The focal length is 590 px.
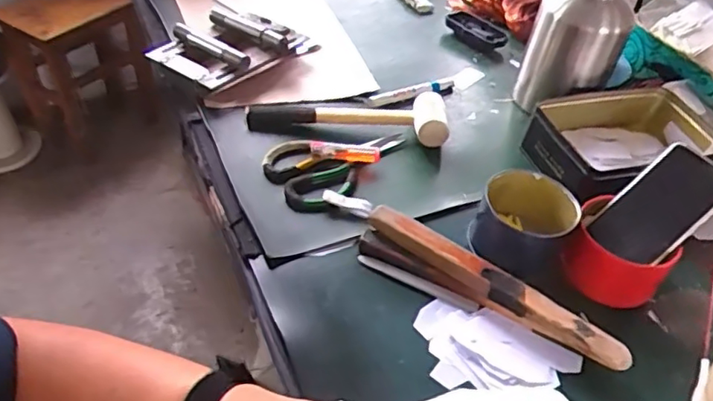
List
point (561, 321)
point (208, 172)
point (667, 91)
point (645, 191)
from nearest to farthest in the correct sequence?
point (561, 321)
point (645, 191)
point (208, 172)
point (667, 91)

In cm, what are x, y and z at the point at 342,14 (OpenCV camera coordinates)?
(-2.4, -32.1, 100.7)

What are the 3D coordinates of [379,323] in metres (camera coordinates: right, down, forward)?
(0.022, 0.119, 0.564)

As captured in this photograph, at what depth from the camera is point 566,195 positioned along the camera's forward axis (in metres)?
0.639

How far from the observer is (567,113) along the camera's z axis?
2.593 ft

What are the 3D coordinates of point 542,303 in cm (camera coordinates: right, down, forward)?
(17.9, 9.9, 56.3)

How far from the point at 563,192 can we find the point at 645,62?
0.449 meters

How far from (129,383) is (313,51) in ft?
2.161

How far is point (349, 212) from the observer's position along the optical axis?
663mm

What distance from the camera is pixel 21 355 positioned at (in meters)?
0.365

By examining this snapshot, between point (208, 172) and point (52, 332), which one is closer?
point (52, 332)

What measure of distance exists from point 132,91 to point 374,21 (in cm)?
121.4

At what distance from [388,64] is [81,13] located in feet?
4.067

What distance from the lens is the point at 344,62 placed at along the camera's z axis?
0.911m

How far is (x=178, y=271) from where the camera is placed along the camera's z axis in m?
1.542

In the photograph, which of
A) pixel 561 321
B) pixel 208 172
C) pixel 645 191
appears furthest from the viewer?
pixel 208 172

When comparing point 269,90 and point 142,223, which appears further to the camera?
point 142,223

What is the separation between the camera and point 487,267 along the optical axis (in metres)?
0.585

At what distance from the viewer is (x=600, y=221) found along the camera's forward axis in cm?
63.6

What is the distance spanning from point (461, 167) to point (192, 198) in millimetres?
1182

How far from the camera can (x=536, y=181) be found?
635 mm

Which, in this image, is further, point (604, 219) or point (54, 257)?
point (54, 257)

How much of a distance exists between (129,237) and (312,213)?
1081 mm
